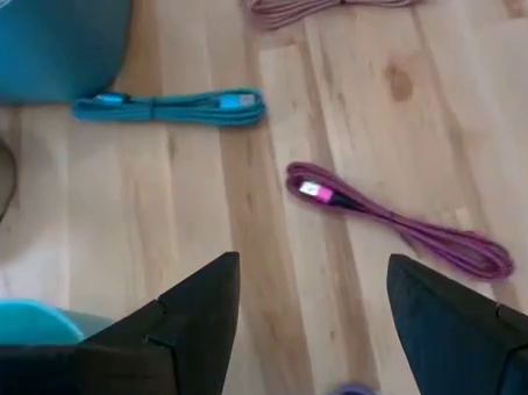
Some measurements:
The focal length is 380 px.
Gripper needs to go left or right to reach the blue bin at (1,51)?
left
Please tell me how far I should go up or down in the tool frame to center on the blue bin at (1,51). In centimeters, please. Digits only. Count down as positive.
-7.1
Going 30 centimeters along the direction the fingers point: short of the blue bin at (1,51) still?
no
